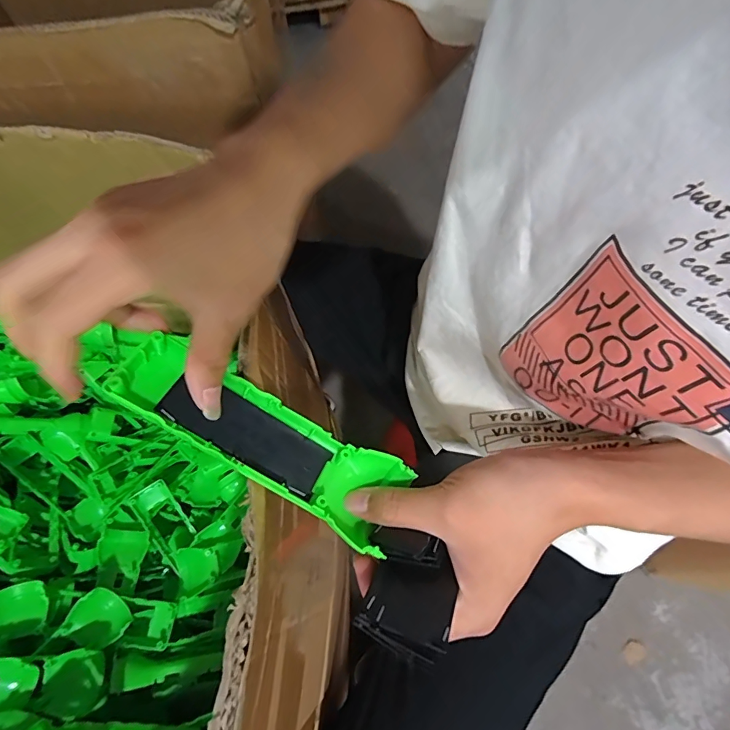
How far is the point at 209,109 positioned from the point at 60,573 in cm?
54.3

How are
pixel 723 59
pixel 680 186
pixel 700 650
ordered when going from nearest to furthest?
pixel 723 59 < pixel 680 186 < pixel 700 650

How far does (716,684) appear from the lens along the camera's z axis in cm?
82.4

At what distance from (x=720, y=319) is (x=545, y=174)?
106 mm

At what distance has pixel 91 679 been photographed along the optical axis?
405 mm

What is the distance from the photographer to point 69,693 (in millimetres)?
392

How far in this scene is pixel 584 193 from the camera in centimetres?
21.0

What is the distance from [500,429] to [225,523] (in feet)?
1.131

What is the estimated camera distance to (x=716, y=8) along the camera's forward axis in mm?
145

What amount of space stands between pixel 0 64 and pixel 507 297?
53.8 centimetres

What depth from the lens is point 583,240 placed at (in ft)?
0.734

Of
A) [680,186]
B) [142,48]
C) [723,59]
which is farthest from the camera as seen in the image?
[142,48]

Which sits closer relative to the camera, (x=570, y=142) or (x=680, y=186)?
(x=680, y=186)

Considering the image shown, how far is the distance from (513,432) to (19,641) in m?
0.491

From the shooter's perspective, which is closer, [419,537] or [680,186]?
[680,186]

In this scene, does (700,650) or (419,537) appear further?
(700,650)

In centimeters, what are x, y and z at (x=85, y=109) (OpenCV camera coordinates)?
(-31.2, -28.5, 49.1)

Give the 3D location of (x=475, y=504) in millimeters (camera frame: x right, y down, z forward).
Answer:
(53, 67, 213)

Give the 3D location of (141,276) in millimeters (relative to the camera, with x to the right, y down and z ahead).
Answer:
(-91, -36, 179)

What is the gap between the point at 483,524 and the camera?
21.2 cm

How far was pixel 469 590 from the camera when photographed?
0.211 m

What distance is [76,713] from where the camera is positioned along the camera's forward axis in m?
0.390
